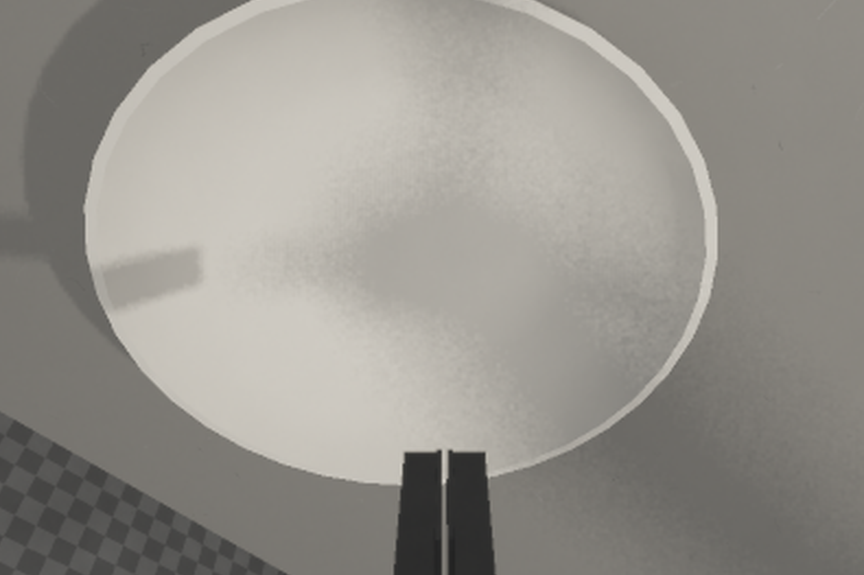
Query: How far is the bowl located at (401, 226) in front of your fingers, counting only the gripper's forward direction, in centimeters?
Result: Close to 10 centimeters.
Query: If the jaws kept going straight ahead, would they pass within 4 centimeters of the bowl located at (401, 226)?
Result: Yep.
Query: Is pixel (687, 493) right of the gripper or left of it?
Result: Pixel (687, 493)? right.
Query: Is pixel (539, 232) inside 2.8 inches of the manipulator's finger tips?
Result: Nope.
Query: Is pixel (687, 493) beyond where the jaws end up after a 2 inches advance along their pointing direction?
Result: Yep.
